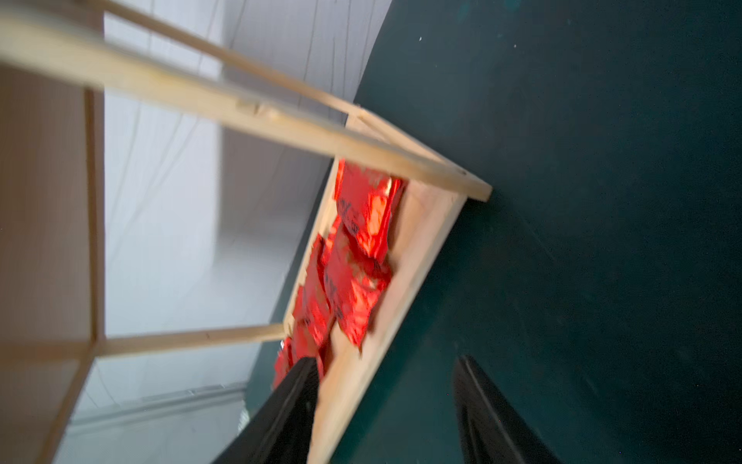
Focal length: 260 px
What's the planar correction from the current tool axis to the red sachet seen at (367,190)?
Left by 0.9 cm, up by 2.9 cm
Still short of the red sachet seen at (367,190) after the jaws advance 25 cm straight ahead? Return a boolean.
False
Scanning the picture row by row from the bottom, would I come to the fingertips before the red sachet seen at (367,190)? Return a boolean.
True
